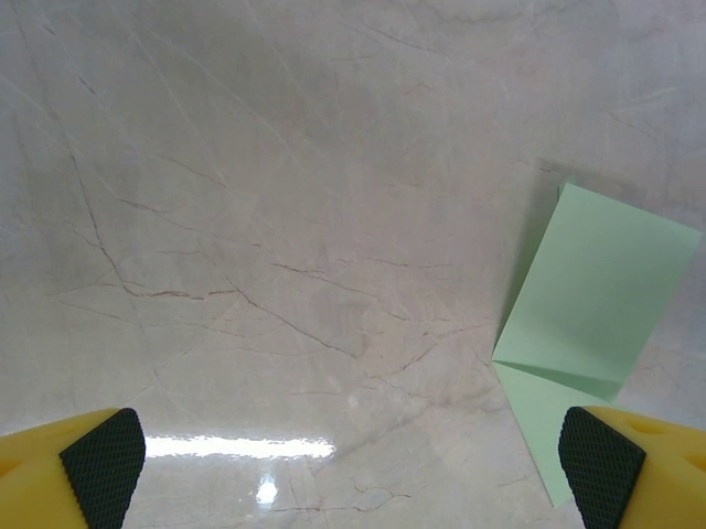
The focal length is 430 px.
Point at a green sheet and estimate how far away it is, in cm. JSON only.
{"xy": [611, 261], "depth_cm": 22.9}
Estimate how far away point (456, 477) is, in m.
0.226
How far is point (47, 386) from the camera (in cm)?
12.7
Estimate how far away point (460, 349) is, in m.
0.215
